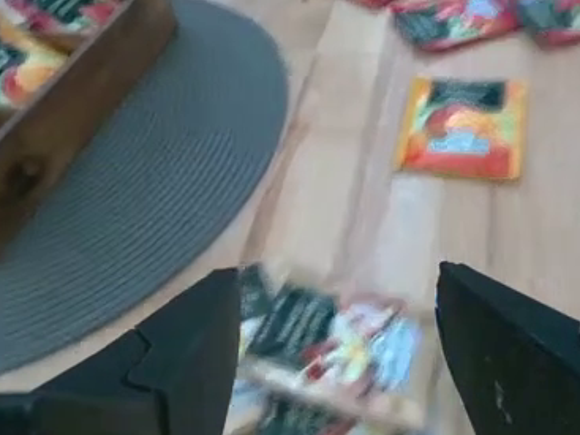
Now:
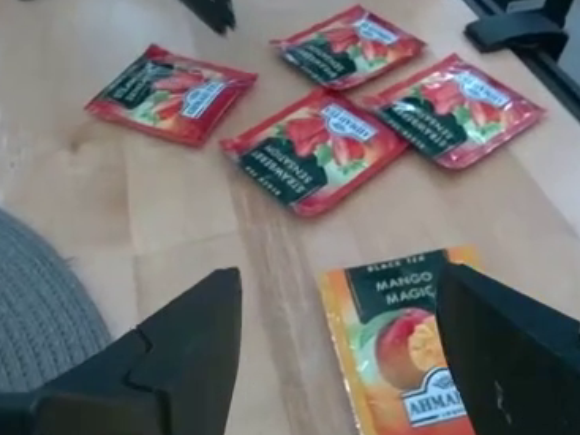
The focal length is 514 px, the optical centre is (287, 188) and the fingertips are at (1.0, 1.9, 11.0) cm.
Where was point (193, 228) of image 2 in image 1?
[354, 48]
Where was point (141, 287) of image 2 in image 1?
[312, 70]
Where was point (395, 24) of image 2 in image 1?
out of view
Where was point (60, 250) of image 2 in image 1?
[279, 47]
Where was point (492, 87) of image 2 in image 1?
out of view
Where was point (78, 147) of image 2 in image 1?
out of view
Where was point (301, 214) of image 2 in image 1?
[420, 51]
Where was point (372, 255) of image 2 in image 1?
[457, 78]
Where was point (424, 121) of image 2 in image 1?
[542, 11]
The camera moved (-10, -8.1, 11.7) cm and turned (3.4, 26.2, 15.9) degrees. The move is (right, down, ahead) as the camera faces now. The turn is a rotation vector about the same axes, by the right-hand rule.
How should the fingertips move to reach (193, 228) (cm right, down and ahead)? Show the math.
Match in image 1: (354, 48)
Lens distortion: small
With the camera's turn undone = (354, 48) rotated by (-3.4, -26.2, -15.9) degrees = (76, 93)
Disparity in y = 93 − 228 = -135 px
Pixels from centre = 93 − 188 = -95 px
Depth = (focal length × move down − pixels from centre × move ahead) / disparity = (514 × (-8.1) − (-95) × 11.7) / (-135) = (-4163.4 − (-1111.5)) / (-135) = -3051.9 / (-135) = 22.6 cm
Right of the camera = (x − centre x) × depth / focal length = (193 − 287) × 22.6 / 514 = -4.1 cm
Down from the camera = (y − centre y) × depth / focal length = (228 − 188) × 22.6 / 514 = 1.8 cm
Offset = (right, down, depth) − fingertips = (-4.1, 1.8, 22.6) − (1.0, 1.9, 11.0) = (-5.1, -0.1, 11.6) cm
Between the fingers? no
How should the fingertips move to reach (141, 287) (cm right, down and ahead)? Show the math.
Match in image 1: (312, 70)
Lens distortion: small
With the camera's turn undone = (312, 70) rotated by (-3.4, -26.2, -15.9) degrees = (35, 124)
Disparity in y = 124 − 287 = -163 px
Pixels from centre = 124 − 188 = -64 px
Depth = (focal length × move down − pixels from centre × move ahead) / disparity = (514 × (-8.1) − (-64) × 11.7) / (-163) = (-4163.4 − (-748.8)) / (-163) = -3414.6 / (-163) = 20.9 cm
Right of the camera = (x − centre x) × depth / focal length = (141 − 287) × 20.9 / 514 = -5.9 cm
Down from the camera = (y − centre y) × depth / focal length = (287 − 188) × 20.9 / 514 = 4.0 cm
Offset = (right, down, depth) − fingertips = (-5.9, 4.0, 20.9) − (1.0, 1.9, 11.0) = (-6.9, 2.1, 9.9) cm
Between the fingers? no
